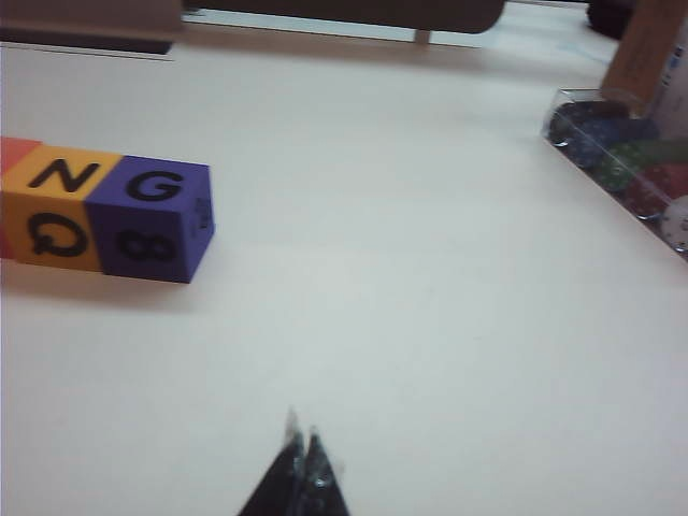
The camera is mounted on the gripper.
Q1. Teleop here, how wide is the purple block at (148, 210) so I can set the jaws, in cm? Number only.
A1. 7.3

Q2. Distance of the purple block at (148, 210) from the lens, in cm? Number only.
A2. 25.8

